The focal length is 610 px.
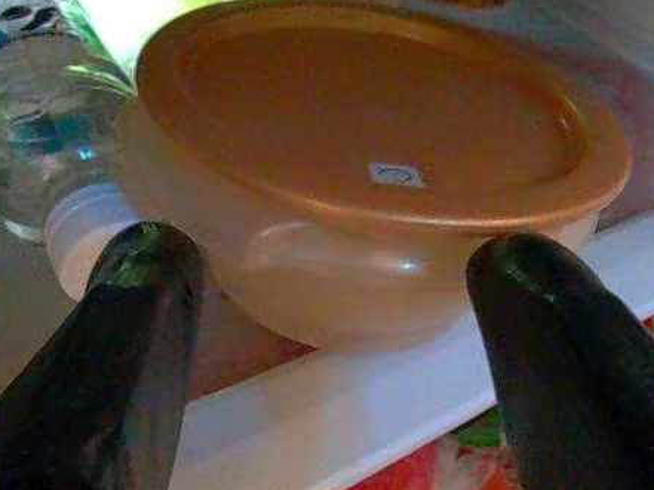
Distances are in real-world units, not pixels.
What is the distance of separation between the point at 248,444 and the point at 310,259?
0.158 feet

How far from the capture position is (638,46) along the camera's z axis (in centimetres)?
38.1

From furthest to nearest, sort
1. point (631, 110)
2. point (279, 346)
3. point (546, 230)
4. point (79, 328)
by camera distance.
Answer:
1. point (631, 110)
2. point (279, 346)
3. point (546, 230)
4. point (79, 328)

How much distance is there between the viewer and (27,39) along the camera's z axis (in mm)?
187

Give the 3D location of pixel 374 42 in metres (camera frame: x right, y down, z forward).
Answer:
(0.016, -0.068, 0.200)

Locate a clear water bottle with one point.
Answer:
(25, 100)

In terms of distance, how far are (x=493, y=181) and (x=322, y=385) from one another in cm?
6.5

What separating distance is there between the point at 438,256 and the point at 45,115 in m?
0.116

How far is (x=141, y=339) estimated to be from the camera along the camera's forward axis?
68mm

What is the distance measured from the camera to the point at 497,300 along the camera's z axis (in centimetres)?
9.3

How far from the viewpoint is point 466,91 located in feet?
0.603

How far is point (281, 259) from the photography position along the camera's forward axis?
126 millimetres

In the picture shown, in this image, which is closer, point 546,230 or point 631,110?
point 546,230

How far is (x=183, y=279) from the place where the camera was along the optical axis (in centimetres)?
8.7

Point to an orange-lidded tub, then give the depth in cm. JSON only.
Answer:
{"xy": [374, 159], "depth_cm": 13.8}

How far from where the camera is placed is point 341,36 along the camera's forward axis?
200 mm

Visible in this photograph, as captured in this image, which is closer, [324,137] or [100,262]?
[100,262]

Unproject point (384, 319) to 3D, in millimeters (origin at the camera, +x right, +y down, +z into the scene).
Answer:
(13, 17, 138)

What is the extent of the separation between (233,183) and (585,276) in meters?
0.066
